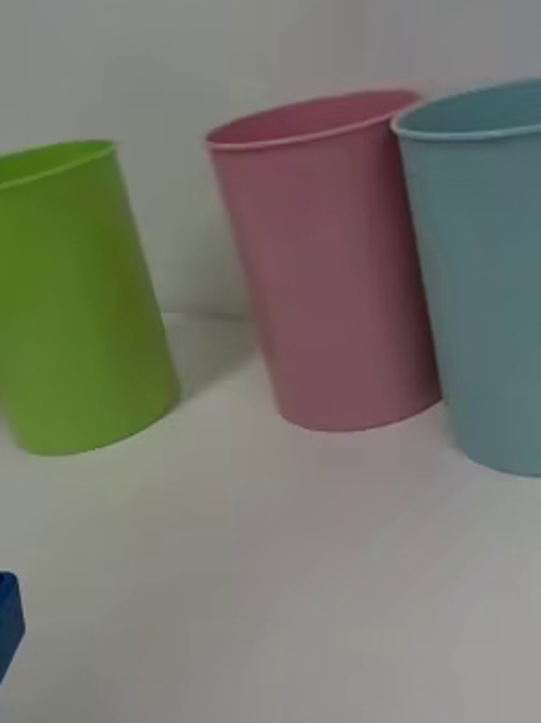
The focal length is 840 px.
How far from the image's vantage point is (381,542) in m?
0.497

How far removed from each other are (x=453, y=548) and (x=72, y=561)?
0.245 metres

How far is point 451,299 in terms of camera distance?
485mm

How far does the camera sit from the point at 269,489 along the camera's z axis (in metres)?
0.576

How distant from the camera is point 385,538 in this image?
19.69 inches

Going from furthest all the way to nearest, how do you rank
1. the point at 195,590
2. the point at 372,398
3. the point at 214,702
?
the point at 372,398, the point at 195,590, the point at 214,702

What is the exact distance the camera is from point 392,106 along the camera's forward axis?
599 millimetres

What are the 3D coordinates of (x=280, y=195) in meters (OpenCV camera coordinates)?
(0.006, -0.104, 0.523)

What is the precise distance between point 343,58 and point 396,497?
32.6cm

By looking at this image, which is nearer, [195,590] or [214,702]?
[214,702]

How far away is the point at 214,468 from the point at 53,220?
0.211 meters

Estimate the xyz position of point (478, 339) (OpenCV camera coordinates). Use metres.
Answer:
(0.123, -0.013, 0.484)

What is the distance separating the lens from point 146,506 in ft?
1.940

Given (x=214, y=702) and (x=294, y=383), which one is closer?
(x=214, y=702)

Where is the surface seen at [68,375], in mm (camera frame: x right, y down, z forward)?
(-153, 10, 646)

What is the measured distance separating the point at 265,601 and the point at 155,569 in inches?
3.29

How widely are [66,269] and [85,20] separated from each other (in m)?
0.294

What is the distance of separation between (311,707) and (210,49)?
52.3 centimetres

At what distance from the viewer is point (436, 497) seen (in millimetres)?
521

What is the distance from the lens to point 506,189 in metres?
0.416

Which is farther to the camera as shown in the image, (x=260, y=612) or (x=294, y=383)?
(x=294, y=383)

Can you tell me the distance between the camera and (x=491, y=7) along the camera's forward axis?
0.522 metres

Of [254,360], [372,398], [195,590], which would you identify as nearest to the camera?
[195,590]
